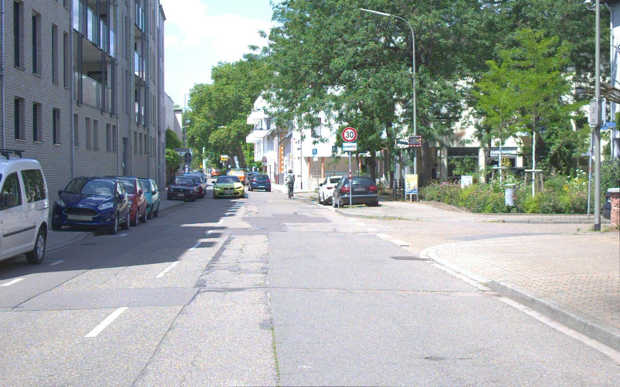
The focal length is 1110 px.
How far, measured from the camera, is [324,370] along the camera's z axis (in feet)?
28.5

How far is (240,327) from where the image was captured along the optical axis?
10912 millimetres

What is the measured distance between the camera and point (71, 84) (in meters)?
39.5

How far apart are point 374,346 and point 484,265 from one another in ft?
29.6

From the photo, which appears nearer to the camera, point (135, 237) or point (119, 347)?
point (119, 347)

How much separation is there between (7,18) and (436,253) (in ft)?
49.2

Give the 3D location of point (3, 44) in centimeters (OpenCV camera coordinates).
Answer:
(-829, -393, 3007)

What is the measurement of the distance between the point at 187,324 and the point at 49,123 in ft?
86.0

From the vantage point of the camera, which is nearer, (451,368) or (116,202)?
(451,368)

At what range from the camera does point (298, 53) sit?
183 ft

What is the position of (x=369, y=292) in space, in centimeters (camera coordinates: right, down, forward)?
(81, 134, 1450)

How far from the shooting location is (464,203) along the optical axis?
43587mm

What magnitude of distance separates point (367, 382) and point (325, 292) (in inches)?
246

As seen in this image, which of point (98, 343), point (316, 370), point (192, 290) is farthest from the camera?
point (192, 290)

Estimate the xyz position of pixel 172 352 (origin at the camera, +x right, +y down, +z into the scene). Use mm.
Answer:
(-1148, 1369, 9363)

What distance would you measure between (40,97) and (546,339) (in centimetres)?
2634

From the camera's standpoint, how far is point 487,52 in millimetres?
54094

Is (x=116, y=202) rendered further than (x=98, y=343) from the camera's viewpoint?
Yes

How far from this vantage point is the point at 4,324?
11.6 m

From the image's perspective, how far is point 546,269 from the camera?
676 inches

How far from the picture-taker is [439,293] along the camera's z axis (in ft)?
47.2

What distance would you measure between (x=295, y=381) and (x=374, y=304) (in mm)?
4982

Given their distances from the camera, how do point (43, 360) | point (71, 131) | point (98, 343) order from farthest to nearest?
point (71, 131) > point (98, 343) > point (43, 360)
